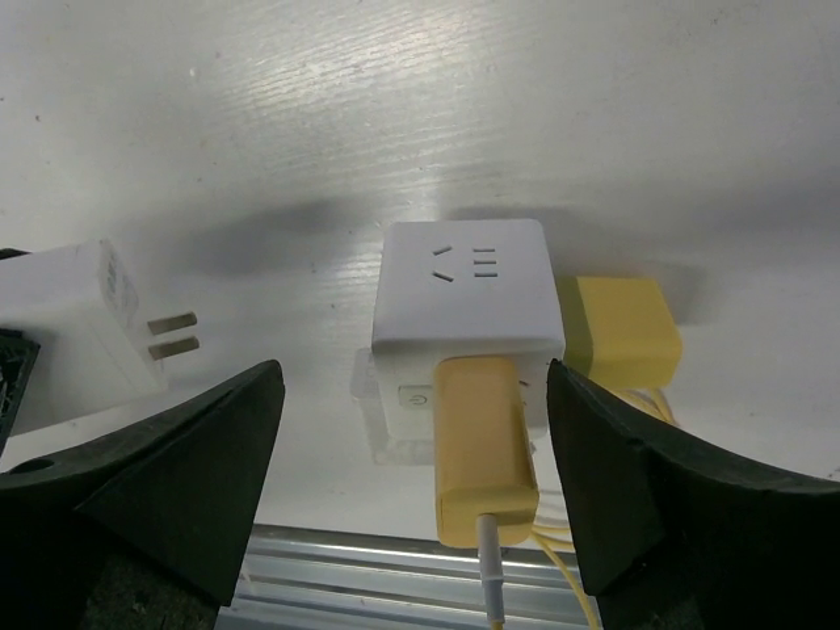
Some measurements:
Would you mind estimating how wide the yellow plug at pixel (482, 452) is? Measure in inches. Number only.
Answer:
1.0
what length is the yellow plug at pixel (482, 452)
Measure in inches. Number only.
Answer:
1.8
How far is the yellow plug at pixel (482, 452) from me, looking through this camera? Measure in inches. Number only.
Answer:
5.4
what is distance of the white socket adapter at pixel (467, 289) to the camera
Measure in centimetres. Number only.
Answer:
16.7
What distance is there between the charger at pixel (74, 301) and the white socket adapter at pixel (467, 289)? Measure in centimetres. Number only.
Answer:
11.7
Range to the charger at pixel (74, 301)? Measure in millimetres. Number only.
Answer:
148
